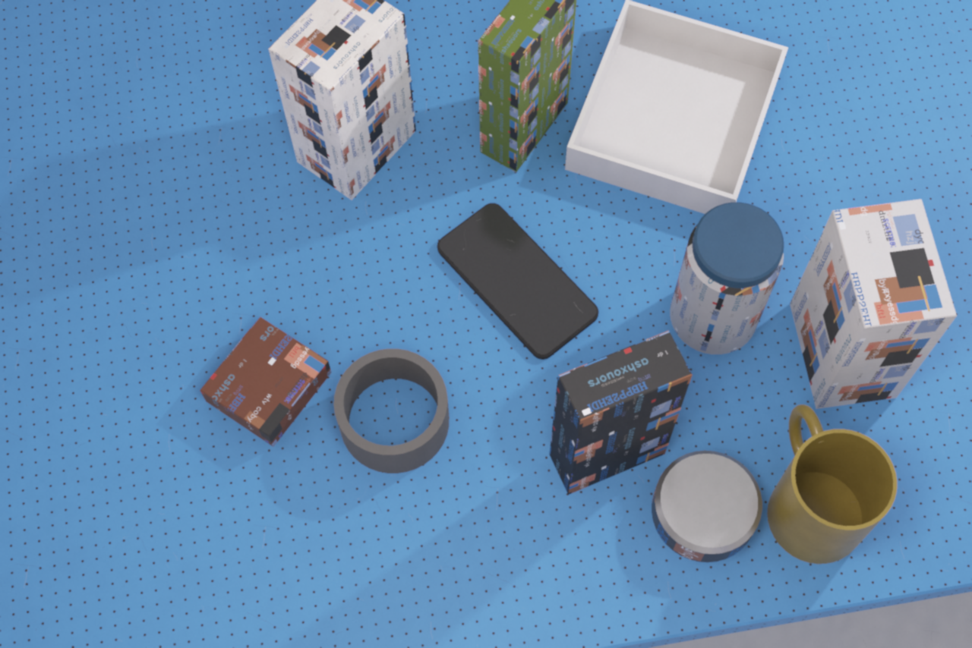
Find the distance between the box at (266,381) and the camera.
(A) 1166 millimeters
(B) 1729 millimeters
(A) 1166 millimeters

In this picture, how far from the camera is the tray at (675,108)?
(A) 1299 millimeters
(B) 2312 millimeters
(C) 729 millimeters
(A) 1299 millimeters

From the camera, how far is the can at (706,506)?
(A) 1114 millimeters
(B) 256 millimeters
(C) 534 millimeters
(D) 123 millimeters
(A) 1114 millimeters

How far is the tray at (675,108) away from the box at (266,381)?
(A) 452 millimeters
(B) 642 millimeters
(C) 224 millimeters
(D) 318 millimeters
(A) 452 millimeters

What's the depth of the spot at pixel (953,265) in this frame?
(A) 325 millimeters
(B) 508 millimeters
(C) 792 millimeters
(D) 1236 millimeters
(D) 1236 millimeters

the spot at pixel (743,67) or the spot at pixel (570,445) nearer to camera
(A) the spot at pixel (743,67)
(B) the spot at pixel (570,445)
(B) the spot at pixel (570,445)

